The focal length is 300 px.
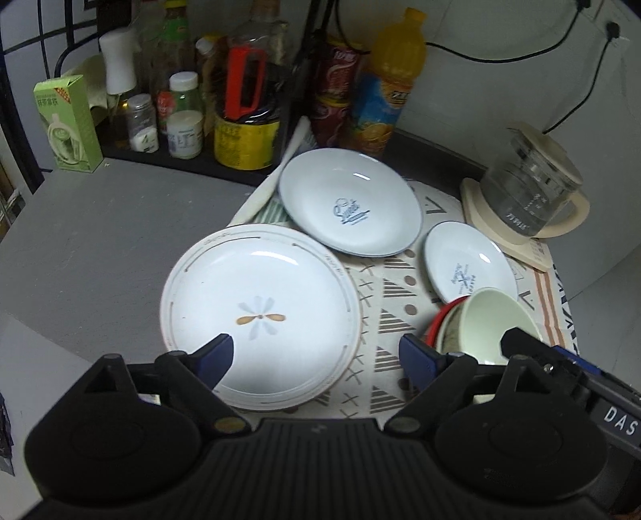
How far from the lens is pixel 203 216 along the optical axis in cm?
37.2

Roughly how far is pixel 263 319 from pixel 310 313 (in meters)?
0.052

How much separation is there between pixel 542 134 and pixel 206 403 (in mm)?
561

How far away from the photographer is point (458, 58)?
1.230ft

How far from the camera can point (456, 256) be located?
42.2 centimetres

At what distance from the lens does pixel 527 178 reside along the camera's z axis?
1.197ft

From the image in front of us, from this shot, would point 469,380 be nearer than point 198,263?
Yes

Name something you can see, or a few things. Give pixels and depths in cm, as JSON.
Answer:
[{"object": "red bowl", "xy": [437, 322], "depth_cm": 26.1}, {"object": "flower motif", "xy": [259, 316], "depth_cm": 30.7}, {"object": "smaller pale blue plate", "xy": [469, 264], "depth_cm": 42.2}]

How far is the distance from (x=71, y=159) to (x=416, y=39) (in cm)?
56.5

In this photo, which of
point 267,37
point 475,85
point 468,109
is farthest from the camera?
point 468,109

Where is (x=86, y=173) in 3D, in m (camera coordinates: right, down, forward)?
(-0.382, -0.157, 0.367)

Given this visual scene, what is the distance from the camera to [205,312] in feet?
0.962

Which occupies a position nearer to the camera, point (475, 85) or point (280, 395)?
point (280, 395)

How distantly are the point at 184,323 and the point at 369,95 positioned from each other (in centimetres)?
39.9

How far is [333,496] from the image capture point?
0.132 feet

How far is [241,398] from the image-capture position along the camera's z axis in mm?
245

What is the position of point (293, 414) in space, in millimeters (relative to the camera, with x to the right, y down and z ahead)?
(-23, 142, 264)

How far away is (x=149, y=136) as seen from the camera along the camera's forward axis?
1.240 ft
